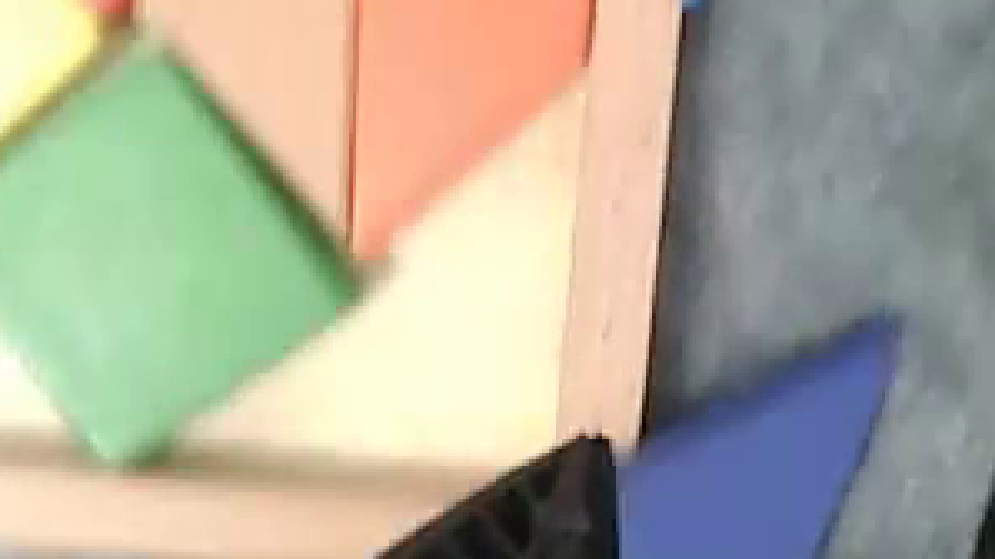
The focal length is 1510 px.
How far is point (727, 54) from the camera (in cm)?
17.9
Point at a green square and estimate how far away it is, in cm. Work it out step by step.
Position in the image: (128, 244)
Edges: (36, 124), (238, 380)
Span in the image = sqrt((238 - 36)**2 + (380 - 124)**2) = 326 px
Physical span ~ 3.6 cm
Depth = focal length * physical span / span in the image = 1510 * 3.6 / 326 = 16.7 cm
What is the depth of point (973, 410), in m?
0.188
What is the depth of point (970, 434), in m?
0.189
